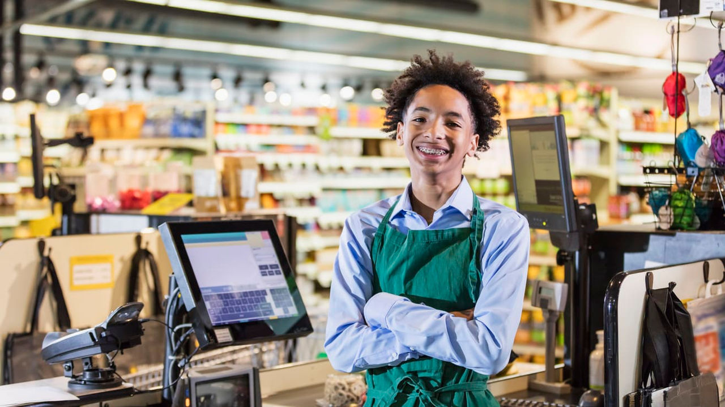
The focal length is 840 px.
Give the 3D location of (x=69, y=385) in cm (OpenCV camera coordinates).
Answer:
(-74, 46, 213)

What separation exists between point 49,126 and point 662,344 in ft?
33.4

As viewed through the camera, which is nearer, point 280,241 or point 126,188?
point 280,241

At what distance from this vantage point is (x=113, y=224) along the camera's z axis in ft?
15.6

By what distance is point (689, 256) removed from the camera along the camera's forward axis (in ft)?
9.27

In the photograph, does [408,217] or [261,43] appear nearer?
[408,217]

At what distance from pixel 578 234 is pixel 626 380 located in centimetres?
80

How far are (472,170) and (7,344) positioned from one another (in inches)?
186

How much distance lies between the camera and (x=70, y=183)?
233 inches

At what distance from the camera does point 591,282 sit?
3.17m

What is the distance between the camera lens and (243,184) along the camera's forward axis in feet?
14.7

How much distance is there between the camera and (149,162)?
7672 millimetres

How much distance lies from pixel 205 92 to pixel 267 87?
5.16 meters

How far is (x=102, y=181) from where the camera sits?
5.23 metres

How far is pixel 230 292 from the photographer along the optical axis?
239 cm

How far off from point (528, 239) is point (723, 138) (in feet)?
3.96

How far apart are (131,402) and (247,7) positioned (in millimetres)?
4979

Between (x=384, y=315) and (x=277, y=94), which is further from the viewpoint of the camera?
(x=277, y=94)

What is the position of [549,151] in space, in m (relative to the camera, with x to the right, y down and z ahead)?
(0.62, -0.17, 2.80)

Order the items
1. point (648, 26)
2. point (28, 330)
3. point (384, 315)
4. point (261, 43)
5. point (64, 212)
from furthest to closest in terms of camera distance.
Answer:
point (261, 43) → point (648, 26) → point (64, 212) → point (28, 330) → point (384, 315)

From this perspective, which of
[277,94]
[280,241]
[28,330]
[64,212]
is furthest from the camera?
[277,94]

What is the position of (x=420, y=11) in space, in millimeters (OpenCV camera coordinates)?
(936, -3094, 13555)

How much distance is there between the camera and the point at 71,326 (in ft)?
11.1
